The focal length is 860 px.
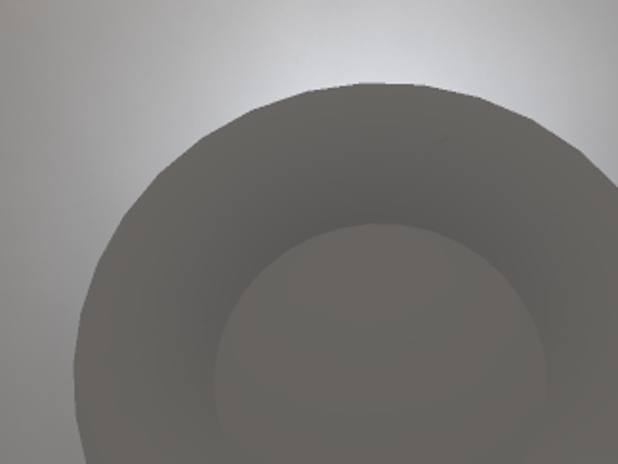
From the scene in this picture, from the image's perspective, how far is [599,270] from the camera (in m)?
0.220

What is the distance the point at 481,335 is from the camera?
9.15 inches

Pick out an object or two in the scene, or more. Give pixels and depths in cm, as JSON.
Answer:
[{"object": "plate", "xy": [384, 365], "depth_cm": 23.5}]

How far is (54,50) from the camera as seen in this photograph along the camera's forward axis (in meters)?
0.236

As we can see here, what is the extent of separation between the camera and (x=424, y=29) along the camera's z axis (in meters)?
0.228

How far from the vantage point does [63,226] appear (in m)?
0.241

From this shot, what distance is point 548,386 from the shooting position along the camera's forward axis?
233mm
